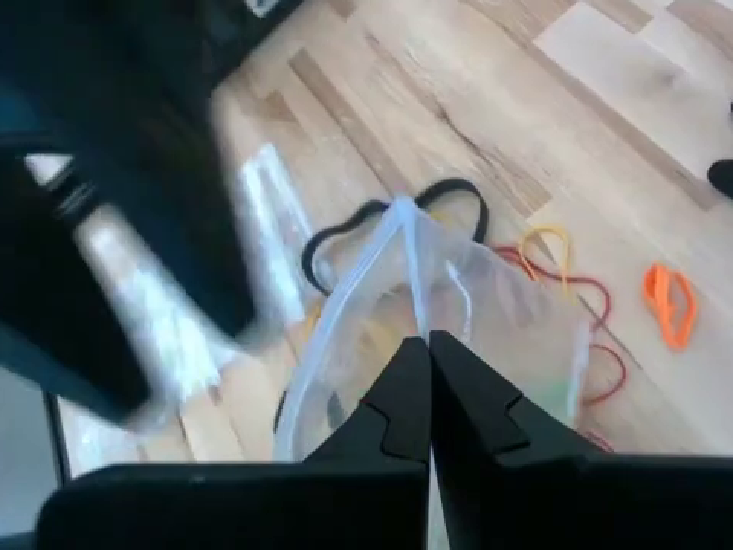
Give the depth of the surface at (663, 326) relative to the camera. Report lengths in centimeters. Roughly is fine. Roughly 27 centimeters.
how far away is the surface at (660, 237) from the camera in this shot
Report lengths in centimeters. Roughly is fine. I'd estimate 28 centimeters.
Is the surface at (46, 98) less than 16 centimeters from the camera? yep
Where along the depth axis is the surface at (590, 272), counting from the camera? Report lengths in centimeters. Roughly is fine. 29 centimeters.
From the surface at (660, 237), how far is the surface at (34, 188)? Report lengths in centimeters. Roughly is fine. About 29 centimeters.
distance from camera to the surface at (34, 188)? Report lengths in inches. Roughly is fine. The camera is 5 inches from the surface at (34, 188).
